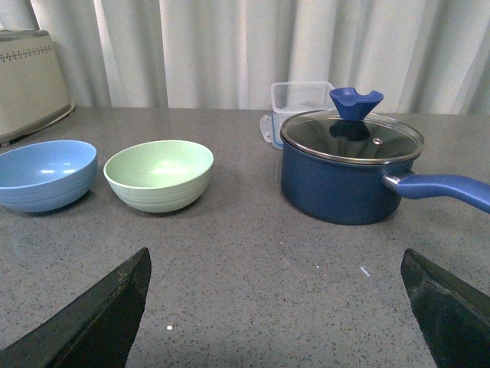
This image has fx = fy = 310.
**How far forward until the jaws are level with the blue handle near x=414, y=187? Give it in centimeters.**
approx. 17.9 cm

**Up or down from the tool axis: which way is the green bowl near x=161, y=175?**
down

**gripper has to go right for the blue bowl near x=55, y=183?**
no

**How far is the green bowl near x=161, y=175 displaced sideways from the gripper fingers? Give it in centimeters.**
13.0 cm to the left

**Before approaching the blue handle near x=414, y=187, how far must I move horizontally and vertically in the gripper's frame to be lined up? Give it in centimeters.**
15.5 cm to the right and 7.7 cm down

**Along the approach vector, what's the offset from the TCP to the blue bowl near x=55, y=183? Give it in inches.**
approx. 8.9 in

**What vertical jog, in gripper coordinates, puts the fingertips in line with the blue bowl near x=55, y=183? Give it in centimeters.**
10.0 cm down

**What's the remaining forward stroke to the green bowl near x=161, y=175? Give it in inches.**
approx. 12.3 in

